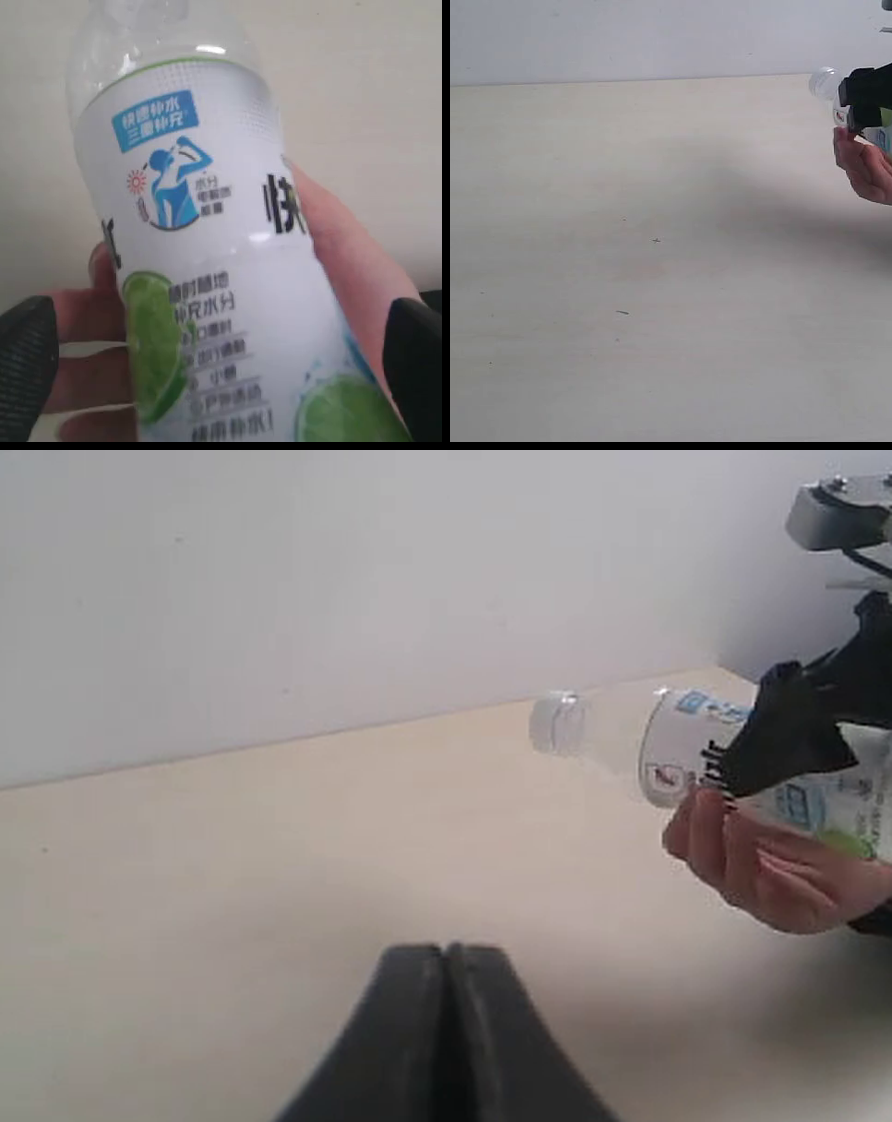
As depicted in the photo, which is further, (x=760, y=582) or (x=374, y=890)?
(x=760, y=582)

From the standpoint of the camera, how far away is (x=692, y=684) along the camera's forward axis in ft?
3.522

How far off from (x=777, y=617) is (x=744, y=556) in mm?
117

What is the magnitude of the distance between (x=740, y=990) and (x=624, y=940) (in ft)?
0.240

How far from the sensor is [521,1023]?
0.099 m

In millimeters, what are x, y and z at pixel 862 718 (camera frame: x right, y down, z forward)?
(165, -27, 421)

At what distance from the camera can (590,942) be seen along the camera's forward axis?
65.2cm

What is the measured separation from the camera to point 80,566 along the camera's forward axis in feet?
2.116

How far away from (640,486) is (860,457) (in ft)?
1.001

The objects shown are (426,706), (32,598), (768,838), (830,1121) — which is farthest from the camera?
(426,706)

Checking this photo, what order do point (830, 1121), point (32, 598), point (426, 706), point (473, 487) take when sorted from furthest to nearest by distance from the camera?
point (426, 706) → point (473, 487) → point (32, 598) → point (830, 1121)

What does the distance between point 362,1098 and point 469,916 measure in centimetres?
57.3

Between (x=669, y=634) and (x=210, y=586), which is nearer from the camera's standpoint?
(x=210, y=586)

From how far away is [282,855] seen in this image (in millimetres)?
679

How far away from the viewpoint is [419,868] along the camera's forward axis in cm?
69.3

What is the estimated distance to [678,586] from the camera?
3.272 feet

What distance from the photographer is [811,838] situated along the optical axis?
0.471m

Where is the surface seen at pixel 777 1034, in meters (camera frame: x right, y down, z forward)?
(0.185, 0.139, 0.603)

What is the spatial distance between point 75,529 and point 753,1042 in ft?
1.611

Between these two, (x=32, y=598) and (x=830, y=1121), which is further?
(x=32, y=598)

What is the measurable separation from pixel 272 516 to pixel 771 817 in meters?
0.400

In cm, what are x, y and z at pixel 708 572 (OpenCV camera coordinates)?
(25.2, -20.6, 101.1)

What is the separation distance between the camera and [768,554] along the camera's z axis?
41.40 inches
